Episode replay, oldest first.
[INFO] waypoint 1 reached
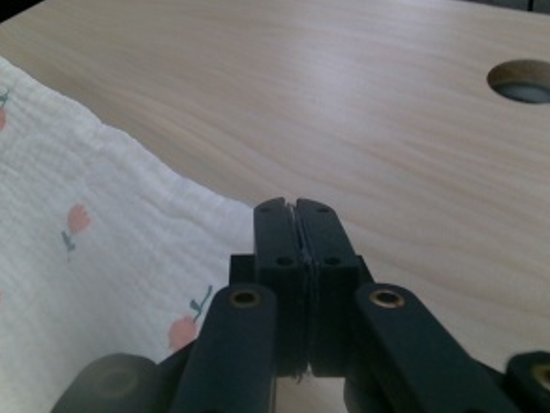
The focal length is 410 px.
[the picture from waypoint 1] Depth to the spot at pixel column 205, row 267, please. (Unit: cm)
15.9 cm

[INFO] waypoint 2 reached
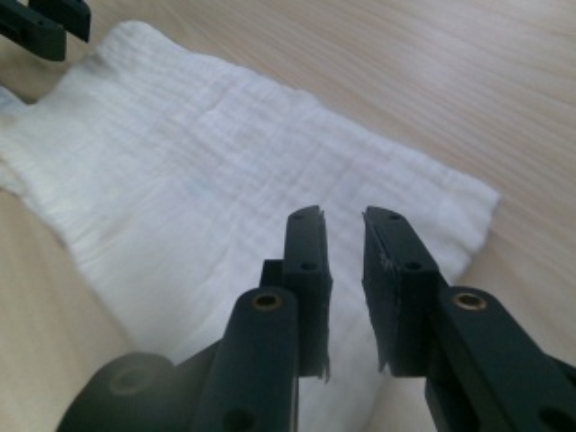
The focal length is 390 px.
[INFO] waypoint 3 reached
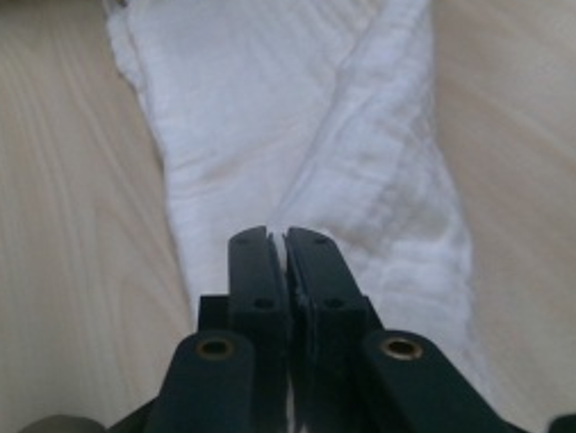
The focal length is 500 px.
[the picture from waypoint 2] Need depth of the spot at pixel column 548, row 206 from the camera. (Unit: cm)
16.0 cm

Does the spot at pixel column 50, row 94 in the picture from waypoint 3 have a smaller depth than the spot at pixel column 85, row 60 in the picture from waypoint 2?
yes

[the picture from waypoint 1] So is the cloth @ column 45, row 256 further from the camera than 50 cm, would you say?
no

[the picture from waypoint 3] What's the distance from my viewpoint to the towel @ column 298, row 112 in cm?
21.1 cm

